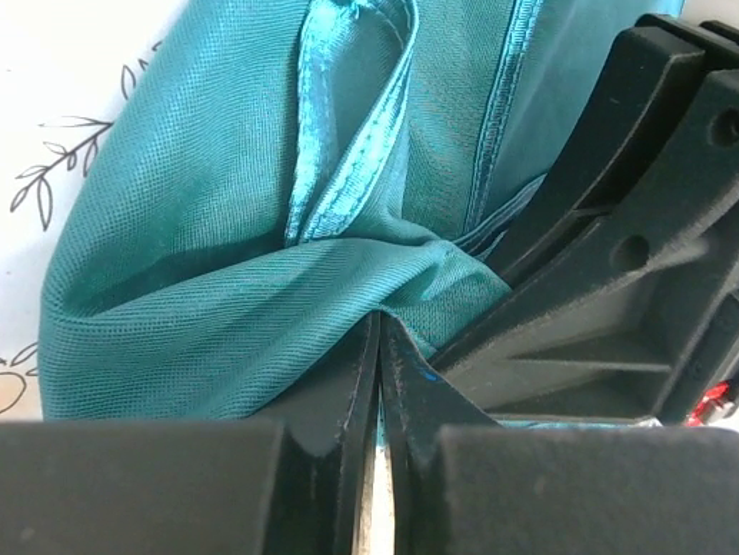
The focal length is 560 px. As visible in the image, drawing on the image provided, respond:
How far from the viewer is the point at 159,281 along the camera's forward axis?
10.3cm

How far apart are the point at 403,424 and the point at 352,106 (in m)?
0.070

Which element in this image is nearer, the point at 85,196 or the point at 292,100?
the point at 85,196

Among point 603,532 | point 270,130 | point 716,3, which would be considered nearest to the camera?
point 603,532

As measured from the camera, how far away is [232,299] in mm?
105

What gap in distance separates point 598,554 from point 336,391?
66 millimetres

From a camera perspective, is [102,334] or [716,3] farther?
[716,3]

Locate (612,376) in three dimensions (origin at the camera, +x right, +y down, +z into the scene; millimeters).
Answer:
(73, 30, 166)

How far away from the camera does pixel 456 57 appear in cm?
14.0

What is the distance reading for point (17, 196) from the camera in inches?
3.28

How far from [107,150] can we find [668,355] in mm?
142

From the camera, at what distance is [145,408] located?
0.102 metres

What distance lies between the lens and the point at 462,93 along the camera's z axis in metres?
0.146

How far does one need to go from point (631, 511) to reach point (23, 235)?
89 millimetres

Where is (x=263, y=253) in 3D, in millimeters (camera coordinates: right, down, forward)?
(-22, -5, 118)

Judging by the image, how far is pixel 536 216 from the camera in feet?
0.505

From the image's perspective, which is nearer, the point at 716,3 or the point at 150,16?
the point at 150,16

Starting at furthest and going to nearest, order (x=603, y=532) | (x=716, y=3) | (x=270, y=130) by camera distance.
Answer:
(x=716, y=3), (x=270, y=130), (x=603, y=532)

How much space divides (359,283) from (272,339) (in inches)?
0.81

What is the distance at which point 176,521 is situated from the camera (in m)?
0.031

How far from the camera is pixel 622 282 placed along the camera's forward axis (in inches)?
5.20

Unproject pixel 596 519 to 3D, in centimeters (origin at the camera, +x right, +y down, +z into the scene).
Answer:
(1.2, 1.3, 3.1)

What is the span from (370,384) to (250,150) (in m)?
0.049
